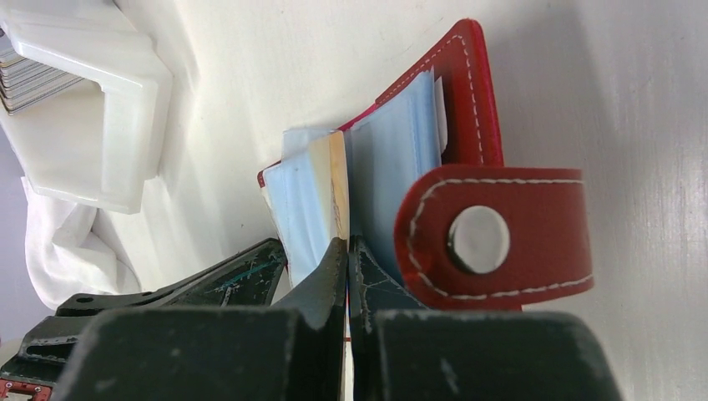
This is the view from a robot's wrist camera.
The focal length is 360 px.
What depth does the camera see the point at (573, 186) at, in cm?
It's 8.1 centimetres away.
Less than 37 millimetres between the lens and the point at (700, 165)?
No.
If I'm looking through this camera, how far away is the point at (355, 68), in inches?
6.0 inches or so.
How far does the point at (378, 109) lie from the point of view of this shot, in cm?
It's 13.3 centimetres away.
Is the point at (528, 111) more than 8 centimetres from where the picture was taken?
Yes.
